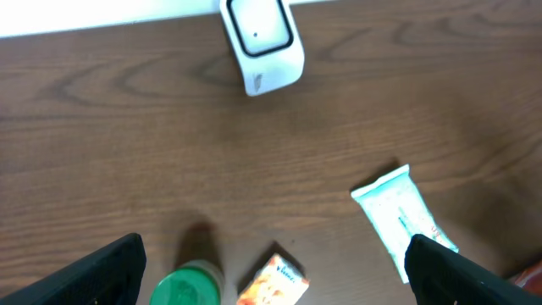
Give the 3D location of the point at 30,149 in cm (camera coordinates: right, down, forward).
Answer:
(-32.2, -0.4, 36.1)

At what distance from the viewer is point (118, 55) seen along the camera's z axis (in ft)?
1.333

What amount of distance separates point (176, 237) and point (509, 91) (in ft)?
1.854

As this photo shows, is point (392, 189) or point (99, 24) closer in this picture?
point (392, 189)

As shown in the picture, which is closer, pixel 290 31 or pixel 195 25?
pixel 290 31

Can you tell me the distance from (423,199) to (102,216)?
435 millimetres

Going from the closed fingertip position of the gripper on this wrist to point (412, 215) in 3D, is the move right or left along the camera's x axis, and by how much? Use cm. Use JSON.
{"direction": "right", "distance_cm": 18.0}

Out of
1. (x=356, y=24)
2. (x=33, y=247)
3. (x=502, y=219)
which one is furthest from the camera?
(x=356, y=24)

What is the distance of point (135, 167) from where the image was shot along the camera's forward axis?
1.204 ft

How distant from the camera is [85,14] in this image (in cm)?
39.5

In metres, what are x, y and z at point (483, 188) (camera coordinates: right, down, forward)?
(0.311, 0.053, 0.403)

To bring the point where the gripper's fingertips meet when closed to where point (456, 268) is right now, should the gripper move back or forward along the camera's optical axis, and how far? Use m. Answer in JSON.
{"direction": "back", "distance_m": 0.024}

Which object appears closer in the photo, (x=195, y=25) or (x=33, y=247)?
(x=33, y=247)

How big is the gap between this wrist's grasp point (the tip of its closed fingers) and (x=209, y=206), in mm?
283

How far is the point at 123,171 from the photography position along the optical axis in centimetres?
36.4

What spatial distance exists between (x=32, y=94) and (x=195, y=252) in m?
0.316

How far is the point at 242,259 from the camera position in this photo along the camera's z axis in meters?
0.349

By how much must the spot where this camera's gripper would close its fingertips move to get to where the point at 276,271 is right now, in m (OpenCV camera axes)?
(0.005, 0.105, 0.226)

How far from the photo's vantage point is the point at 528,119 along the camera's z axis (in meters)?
0.441

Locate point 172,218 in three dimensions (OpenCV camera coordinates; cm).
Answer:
(-13.1, 8.5, 35.5)

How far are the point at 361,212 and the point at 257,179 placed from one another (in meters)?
0.150

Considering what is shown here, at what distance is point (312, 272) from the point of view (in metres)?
0.353

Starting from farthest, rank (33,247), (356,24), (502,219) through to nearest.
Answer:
1. (356,24)
2. (502,219)
3. (33,247)

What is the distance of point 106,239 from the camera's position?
341 mm

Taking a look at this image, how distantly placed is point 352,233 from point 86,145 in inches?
14.89

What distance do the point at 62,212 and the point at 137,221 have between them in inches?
3.73

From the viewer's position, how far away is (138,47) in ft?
1.355
